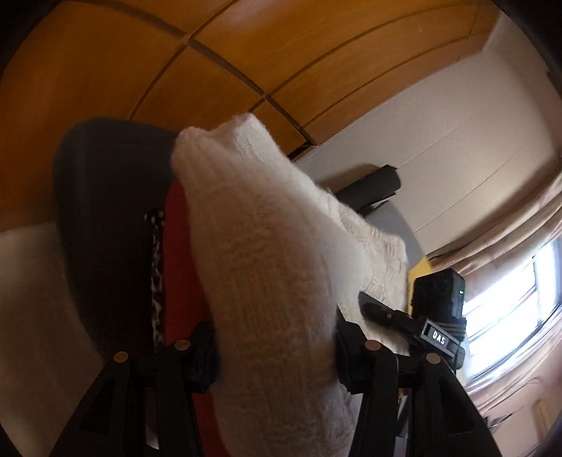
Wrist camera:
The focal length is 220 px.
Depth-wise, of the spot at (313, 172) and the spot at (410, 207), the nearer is the spot at (410, 207).
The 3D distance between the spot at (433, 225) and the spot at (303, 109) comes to 1055 mm.
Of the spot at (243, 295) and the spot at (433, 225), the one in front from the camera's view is the spot at (243, 295).
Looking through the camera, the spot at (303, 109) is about 761 mm away.
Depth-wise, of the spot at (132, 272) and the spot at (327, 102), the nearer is the spot at (132, 272).
